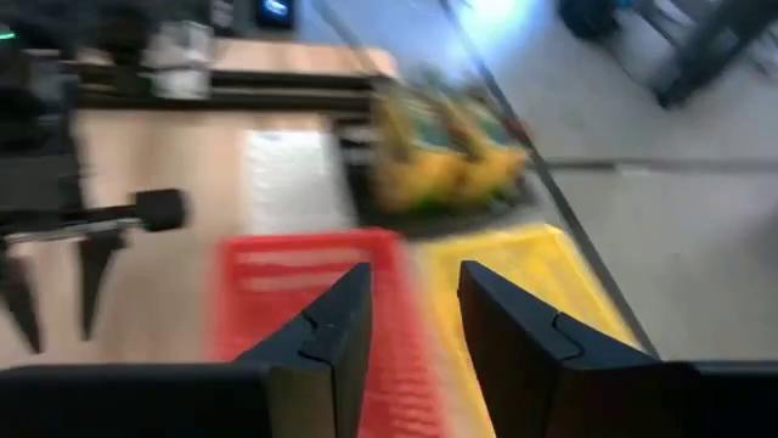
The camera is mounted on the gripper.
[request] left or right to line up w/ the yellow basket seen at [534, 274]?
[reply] right
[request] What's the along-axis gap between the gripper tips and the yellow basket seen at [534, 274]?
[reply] ~7.0 in
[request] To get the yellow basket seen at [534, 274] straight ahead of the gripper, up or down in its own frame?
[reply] down
